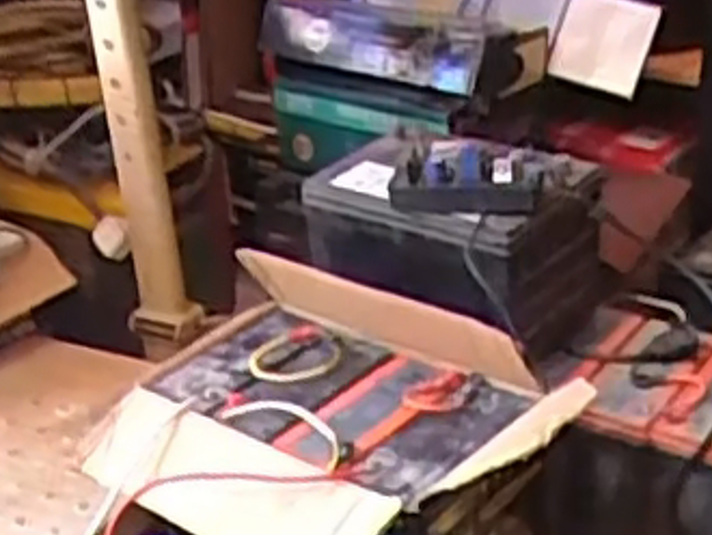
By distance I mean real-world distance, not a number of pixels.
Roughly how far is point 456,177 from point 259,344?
24.2 centimetres

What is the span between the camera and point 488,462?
929 mm

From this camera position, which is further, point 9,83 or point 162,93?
point 162,93

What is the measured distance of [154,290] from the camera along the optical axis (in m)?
1.370

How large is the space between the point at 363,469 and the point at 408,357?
0.166 m

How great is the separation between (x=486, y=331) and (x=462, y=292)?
12.7cm

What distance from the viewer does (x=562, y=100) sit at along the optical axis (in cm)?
143.6

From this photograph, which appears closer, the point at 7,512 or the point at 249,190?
the point at 7,512

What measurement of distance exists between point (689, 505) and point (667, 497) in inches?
0.81

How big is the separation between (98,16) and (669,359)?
62.4cm

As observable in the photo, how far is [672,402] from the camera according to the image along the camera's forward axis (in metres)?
1.109

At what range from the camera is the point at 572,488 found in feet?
3.741

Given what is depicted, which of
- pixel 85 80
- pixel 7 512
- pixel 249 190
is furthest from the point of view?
pixel 249 190

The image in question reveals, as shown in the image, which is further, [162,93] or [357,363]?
[162,93]

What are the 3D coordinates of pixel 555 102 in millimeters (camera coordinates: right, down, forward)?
(228, -189, 1451)

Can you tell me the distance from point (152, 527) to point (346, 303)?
0.863 feet

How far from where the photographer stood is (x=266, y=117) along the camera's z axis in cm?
162.4

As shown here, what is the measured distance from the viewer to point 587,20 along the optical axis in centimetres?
138.3

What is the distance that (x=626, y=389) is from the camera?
112.3 cm

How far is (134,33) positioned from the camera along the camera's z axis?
4.047ft

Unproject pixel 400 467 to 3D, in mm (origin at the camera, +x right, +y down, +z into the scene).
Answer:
(35, 159, 995)

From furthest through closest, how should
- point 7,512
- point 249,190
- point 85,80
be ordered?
point 249,190 > point 85,80 > point 7,512

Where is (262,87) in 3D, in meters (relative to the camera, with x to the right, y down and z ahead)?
(-0.124, -0.237, 1.653)
